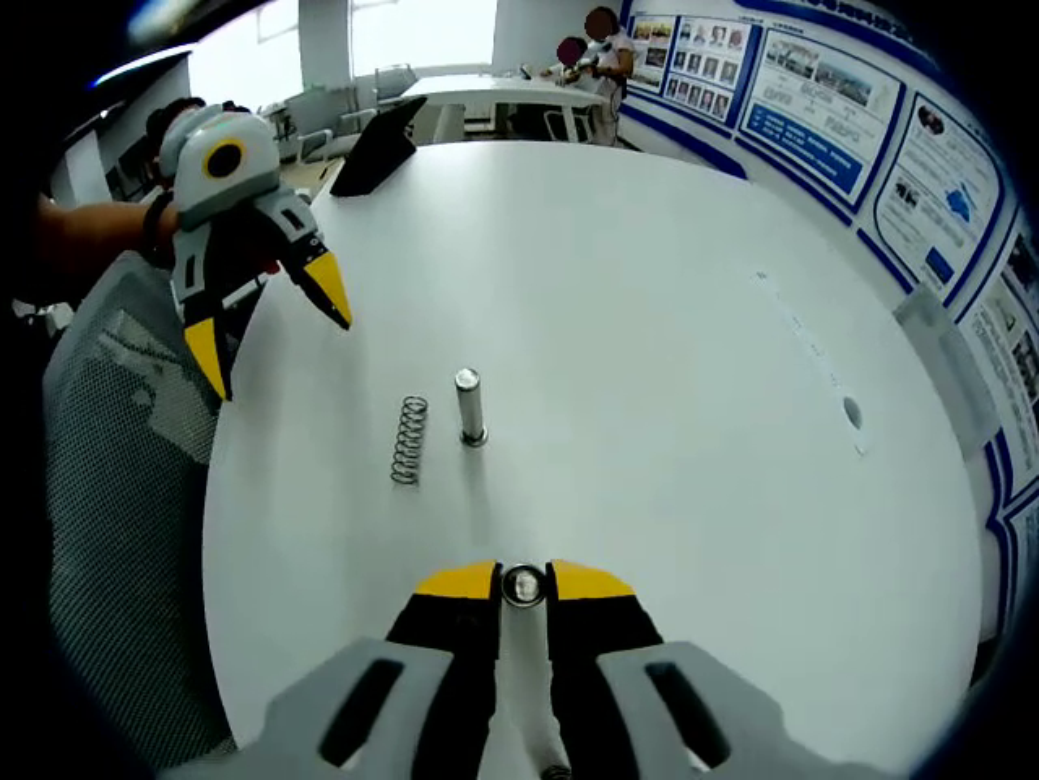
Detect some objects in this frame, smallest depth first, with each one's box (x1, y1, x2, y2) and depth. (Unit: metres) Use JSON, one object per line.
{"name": "metal coil spring", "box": [391, 395, 429, 484], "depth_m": 0.200}
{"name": "white table", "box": [203, 141, 981, 770], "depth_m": 0.240}
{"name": "gray mesh chair", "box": [544, 109, 594, 143], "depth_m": 1.595}

